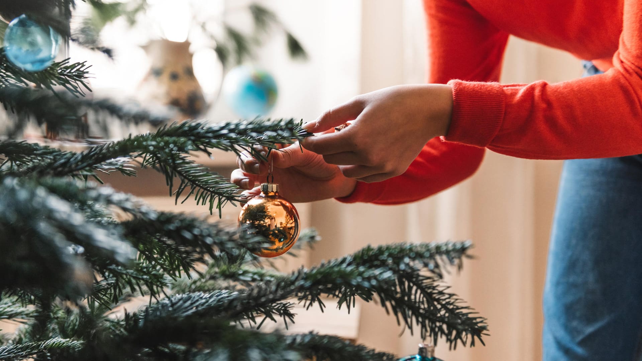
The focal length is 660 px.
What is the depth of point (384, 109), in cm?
69.3
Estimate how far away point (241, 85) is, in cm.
144.3
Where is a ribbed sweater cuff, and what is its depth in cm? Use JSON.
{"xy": [475, 112], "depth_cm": 72.1}
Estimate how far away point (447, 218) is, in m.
1.380
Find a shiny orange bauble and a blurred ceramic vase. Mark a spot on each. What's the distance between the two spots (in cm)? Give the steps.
Shiny orange bauble: pixel (272, 220), depth: about 67.3 cm
Blurred ceramic vase: pixel (171, 79), depth: about 142.0 cm
Gap across the image: about 37.2 cm
Depth gap = 142.0 - 67.3 = 74.7 cm
Distance = sqrt(gap across the image^2 + depth gap^2) = sqrt(37.2^2 + 74.7^2) = 83.5 cm
